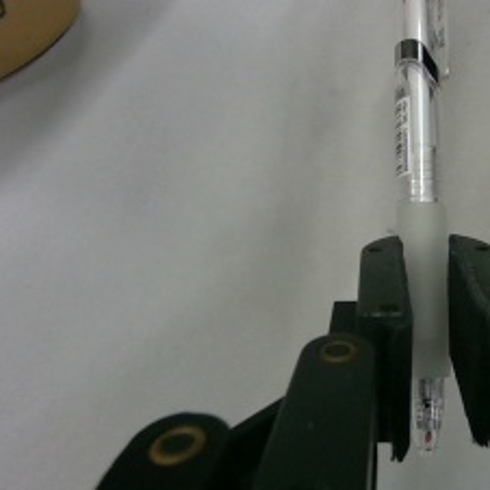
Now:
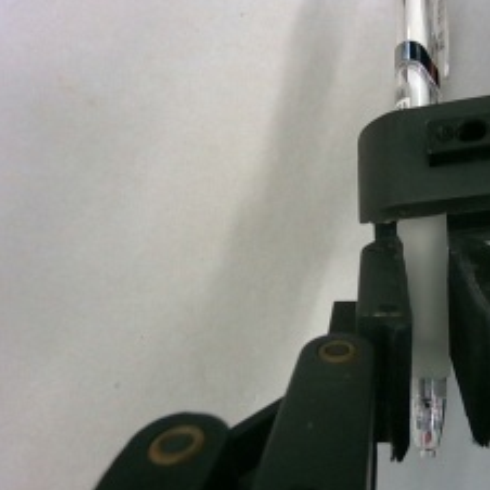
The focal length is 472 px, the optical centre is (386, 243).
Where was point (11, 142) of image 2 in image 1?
[261, 117]
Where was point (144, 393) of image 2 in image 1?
hidden
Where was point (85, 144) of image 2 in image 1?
[322, 130]
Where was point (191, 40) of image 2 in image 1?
hidden
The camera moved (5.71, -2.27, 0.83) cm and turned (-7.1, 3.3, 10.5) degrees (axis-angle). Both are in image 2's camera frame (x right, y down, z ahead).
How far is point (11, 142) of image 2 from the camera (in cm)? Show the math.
Same point in image 1: (261, 117)
Lens distortion: small
With the camera's turn undone = (261, 117) rotated by (7.1, -3.3, -10.5) degrees = (198, 79)
Parallax in x = 198 - 11 = 187 px
Pixels from centre = 198 - 386 = -188 px
Depth = (focal length * move right - pixels from centre * move ahead) / parallax = (472 * 5.71 - (-188) * 0.83) / 187 = (2695.12 - (-156.04)) / 187 = 2851.16 / 187 = 15.2 cm
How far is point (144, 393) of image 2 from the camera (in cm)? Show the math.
Same point in image 1: hidden, so can't triangulate
Depth by eye ~ 14.5 cm
